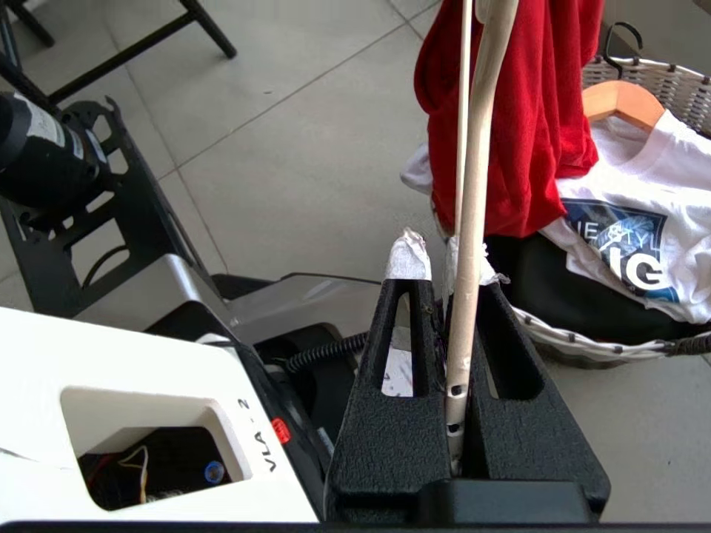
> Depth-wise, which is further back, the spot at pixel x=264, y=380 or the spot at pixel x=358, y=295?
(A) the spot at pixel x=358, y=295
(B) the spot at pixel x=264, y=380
A
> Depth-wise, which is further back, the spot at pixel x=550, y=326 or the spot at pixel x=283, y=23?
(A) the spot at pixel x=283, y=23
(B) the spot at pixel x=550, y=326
A
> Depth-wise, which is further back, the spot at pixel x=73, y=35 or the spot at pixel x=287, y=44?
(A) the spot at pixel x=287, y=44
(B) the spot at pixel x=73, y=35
B
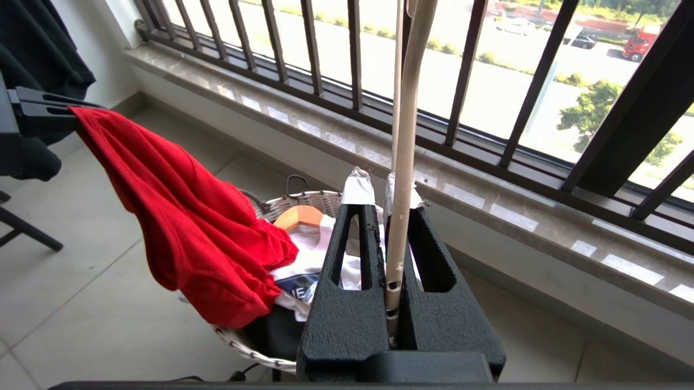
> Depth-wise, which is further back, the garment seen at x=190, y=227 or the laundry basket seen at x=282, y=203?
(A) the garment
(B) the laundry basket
B
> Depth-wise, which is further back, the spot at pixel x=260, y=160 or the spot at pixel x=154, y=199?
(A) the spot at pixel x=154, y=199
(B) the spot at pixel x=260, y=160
B
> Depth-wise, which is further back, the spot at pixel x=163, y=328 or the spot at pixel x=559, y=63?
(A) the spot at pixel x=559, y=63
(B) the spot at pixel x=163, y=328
B
